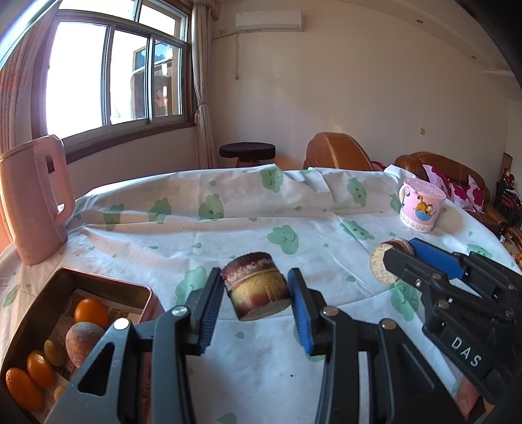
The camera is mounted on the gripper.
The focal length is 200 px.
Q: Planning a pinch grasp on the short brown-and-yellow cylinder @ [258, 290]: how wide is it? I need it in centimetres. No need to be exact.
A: 3 centimetres
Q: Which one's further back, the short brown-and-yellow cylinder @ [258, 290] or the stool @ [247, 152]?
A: the stool
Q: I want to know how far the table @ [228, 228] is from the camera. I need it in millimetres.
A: 303 millimetres
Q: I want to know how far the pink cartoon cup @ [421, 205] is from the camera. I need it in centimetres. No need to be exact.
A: 28 centimetres
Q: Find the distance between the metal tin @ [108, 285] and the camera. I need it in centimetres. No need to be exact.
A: 15 centimetres
